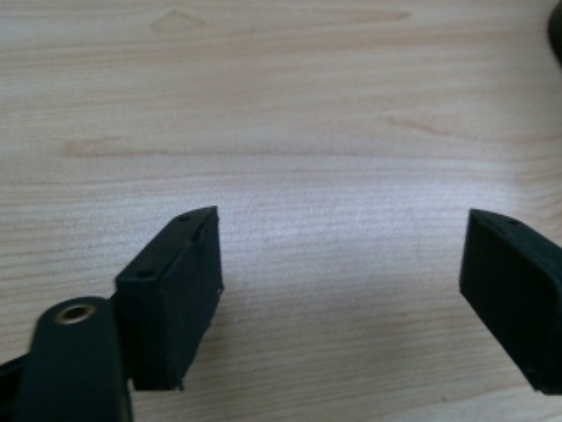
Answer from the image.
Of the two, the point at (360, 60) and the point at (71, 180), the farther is the point at (360, 60).
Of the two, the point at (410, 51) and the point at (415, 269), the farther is the point at (410, 51).
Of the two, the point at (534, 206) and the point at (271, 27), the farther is the point at (271, 27).
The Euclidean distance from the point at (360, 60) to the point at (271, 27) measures 40 mm.
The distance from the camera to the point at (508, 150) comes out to 143 mm.
